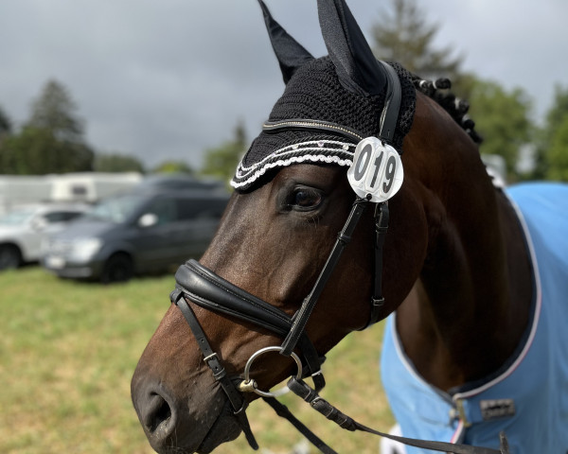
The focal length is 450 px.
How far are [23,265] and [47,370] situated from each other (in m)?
8.68

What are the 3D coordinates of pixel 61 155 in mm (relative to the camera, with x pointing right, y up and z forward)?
(-27398, 8784, 55031)

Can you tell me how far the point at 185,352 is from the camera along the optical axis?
118 cm

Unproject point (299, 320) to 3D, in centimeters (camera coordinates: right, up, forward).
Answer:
(4, -25, 118)

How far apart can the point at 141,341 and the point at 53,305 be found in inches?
102

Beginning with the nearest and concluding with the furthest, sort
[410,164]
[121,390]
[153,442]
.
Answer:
1. [153,442]
2. [410,164]
3. [121,390]

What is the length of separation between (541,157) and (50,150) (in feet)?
193

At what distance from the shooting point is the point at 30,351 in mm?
5262

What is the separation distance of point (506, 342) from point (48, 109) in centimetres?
6730

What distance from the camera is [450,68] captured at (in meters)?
31.7

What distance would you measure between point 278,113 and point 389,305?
2.13 ft

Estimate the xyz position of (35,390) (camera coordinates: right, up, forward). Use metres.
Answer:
(-2.35, -1.55, 4.24)

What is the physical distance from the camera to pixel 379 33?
30.6m

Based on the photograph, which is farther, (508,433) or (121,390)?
(121,390)

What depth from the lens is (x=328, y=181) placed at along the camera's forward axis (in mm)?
1206

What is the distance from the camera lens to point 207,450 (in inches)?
47.4

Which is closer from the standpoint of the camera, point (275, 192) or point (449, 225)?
point (275, 192)

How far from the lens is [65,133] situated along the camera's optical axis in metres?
58.8

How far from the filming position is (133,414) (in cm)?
377

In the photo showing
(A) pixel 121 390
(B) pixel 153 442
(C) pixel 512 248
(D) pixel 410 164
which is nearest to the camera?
(B) pixel 153 442

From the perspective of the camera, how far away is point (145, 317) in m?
6.52

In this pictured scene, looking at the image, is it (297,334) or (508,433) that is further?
(508,433)

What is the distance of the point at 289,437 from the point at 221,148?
253 ft
